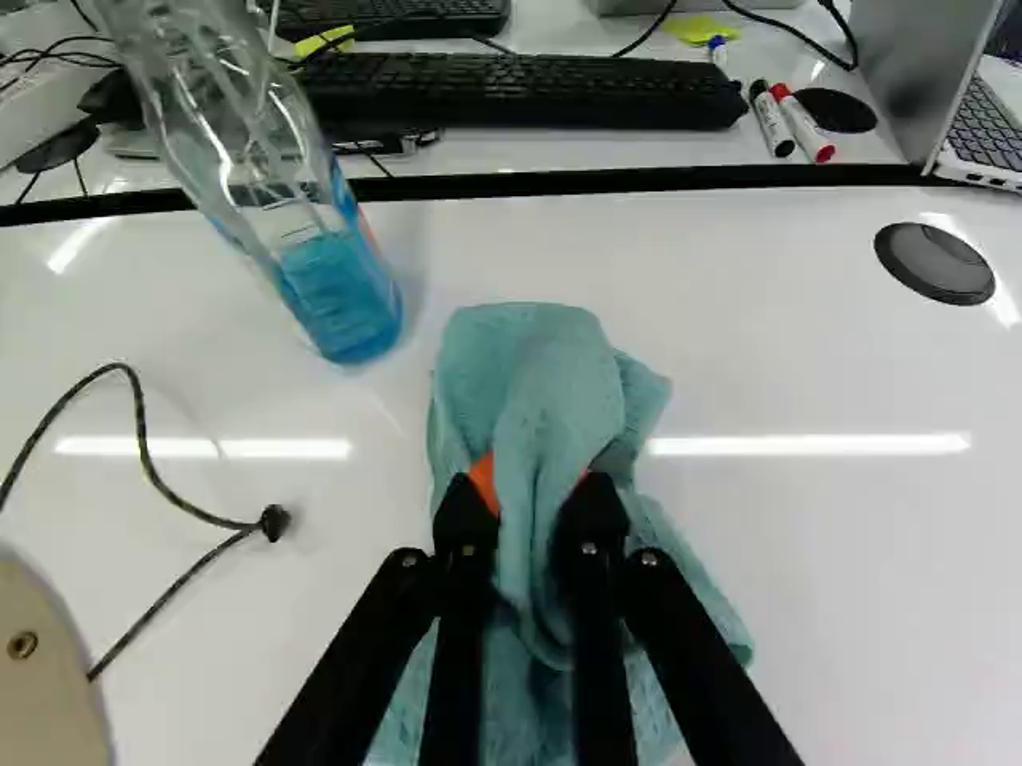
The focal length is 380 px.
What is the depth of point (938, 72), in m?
0.29
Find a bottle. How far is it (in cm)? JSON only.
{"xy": [229, 118], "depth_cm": 13.5}
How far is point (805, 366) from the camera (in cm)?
24.8
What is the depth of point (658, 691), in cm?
12.8
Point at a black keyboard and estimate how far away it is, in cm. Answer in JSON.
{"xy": [377, 88], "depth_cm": 35.5}
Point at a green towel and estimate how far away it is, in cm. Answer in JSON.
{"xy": [534, 386], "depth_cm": 13.6}
